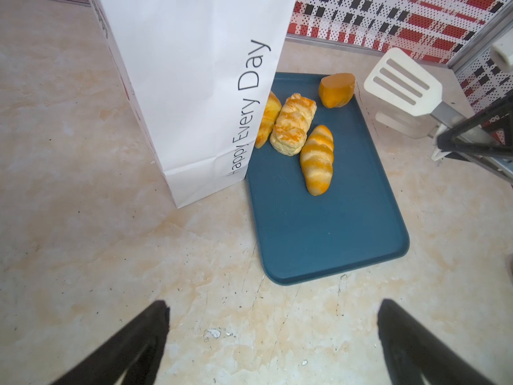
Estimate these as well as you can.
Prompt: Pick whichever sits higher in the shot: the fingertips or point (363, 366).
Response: The fingertips.

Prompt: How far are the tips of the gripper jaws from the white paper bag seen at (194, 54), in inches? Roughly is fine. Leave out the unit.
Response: 6

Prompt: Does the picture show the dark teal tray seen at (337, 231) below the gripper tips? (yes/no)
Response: No.

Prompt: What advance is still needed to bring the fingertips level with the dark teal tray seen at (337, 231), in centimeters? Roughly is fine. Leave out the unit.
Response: 23

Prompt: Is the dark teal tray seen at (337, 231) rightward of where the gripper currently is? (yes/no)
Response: Yes.

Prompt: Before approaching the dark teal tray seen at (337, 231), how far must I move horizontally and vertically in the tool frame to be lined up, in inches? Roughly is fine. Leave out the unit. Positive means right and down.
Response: (4, 5)

